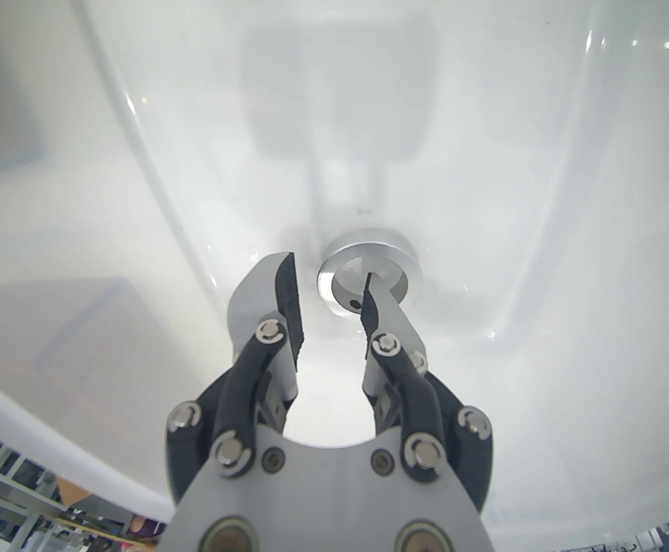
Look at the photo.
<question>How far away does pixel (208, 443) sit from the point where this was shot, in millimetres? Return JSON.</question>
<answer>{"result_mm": 65}</answer>
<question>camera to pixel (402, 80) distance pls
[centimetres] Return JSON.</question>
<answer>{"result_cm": 9.0}</answer>
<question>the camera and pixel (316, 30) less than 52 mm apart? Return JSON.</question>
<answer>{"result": false}</answer>
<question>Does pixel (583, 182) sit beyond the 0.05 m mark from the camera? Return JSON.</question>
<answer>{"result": true}</answer>
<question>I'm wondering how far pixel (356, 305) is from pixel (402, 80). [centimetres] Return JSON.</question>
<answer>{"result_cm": 10.0}</answer>
